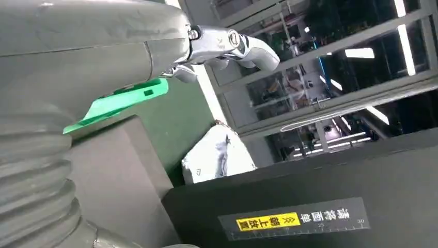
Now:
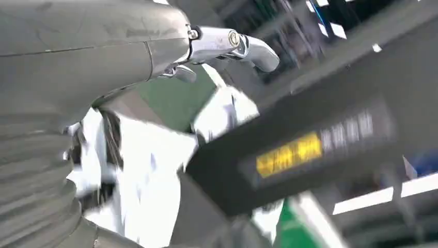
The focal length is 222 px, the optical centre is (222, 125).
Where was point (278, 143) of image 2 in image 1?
[260, 213]
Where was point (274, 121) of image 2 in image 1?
[261, 192]
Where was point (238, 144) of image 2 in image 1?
[223, 202]
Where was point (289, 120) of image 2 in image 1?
[275, 195]
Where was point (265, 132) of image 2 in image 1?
[250, 198]
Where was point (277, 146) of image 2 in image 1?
[258, 216]
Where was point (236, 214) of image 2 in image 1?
out of view
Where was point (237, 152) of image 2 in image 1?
[220, 208]
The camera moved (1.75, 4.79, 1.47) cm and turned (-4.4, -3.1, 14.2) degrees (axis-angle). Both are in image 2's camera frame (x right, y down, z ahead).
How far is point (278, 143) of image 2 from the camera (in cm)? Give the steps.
Match in image 1: (260, 213)
Lens distortion: small
Without the rotation = (260, 213) rotated by (4.4, 3.1, -14.2) degrees = (289, 182)
Parallax in y = 182 - 143 = 39 px
Pixels from centre = 182 - 125 = 57 px
Depth = (focal length * move down - pixels from centre * move ahead) / parallax = (222 * 4.79 - 57 * 1.47) / 39 = (1063.38 - 83.79) / 39 = 979.59 / 39 = 25.1 cm
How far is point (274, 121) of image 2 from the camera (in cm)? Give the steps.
Match in image 1: (261, 192)
Lens distortion: small
Without the rotation = (261, 192) rotated by (4.4, 3.1, -14.2) degrees = (286, 162)
Parallax in y = 162 - 121 = 41 px
Pixels from centre = 162 - 125 = 37 px
Depth = (focal length * move down - pixels from centre * move ahead) / parallax = (222 * 4.79 - 37 * 1.47) / 41 = (1063.38 - 54.39) / 41 = 1008.99 / 41 = 24.6 cm
